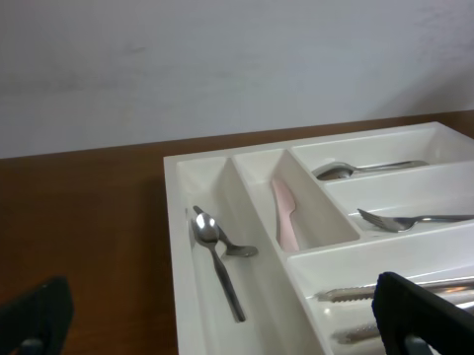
Counting only the direction the gripper points, the spoon seen at (326,172) is ahead of the jaw tips by 356 mm.
To grasp the shiny metal utensil seen at (202,225), the jaws have to slide left.
The TCP must translate sideways to align with the metal handle seen at (220,270), by 4 mm to the left.
The shiny metal utensil seen at (202,225) has a depth from the camera of 370 mm.
Measured along the approach axis, the fingertips are short of the metal handle seen at (220,270) by 181 mm.
